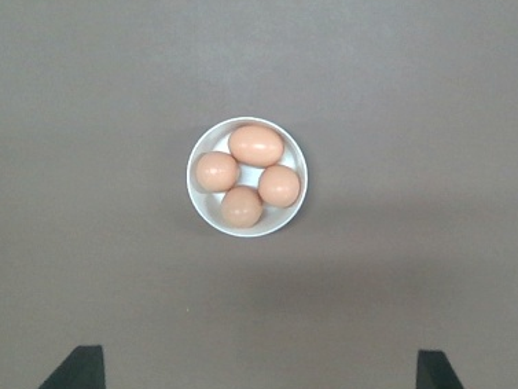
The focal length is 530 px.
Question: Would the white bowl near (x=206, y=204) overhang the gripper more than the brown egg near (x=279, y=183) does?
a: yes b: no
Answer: a

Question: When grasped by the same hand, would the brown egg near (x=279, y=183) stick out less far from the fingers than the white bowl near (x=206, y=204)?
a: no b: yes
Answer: b

